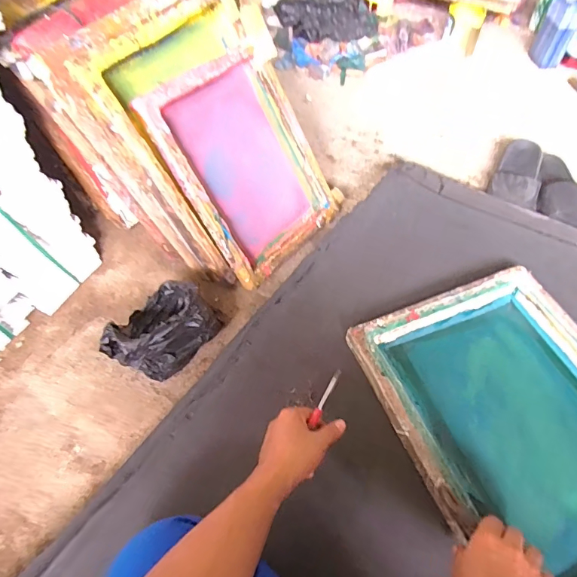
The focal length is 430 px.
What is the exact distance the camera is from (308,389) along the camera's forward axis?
67.8 cm

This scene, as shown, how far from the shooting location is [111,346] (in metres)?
0.707

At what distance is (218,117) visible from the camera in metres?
0.781

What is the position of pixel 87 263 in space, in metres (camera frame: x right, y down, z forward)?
(-0.425, -0.053, 0.897)

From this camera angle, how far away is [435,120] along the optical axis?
3.859ft

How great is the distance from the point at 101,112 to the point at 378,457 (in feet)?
2.182

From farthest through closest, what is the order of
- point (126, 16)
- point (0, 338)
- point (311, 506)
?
point (0, 338)
point (126, 16)
point (311, 506)

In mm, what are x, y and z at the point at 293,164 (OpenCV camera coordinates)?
(10, -263, 904)

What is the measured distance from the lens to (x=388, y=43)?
128.7cm

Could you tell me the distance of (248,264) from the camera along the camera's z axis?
0.839 metres

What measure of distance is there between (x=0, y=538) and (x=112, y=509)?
0.195 meters

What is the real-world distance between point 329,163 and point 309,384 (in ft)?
2.052

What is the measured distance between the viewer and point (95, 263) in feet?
2.994

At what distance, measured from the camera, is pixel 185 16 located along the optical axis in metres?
0.712

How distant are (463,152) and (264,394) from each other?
32.35 inches

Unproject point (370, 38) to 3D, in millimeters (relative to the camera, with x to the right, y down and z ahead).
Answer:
(250, -758, 1289)

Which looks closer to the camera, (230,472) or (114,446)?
(230,472)

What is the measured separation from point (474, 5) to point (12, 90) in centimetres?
121.9

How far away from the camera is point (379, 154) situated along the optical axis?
1091 mm

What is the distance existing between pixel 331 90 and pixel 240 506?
114.1 cm

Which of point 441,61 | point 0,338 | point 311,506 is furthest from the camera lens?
point 441,61

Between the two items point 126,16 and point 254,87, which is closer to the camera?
point 126,16

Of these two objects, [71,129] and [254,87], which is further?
[254,87]
